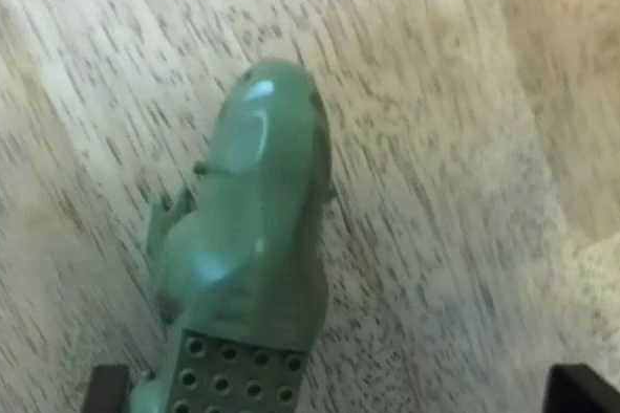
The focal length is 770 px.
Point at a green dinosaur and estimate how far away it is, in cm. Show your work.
Position in the image: (242, 273)
Edges: (152, 280), (325, 306)
Span in pixels = sqrt((325 - 152)^2 + (306 - 280)^2) = 175 px
Real span ≈ 4.2 cm
Distance from the camera = focal length * real span / span in pixels = 770 * 4.2 / 175 = 18.5 cm
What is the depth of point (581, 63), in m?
0.228
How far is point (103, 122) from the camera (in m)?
0.213
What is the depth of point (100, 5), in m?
0.205
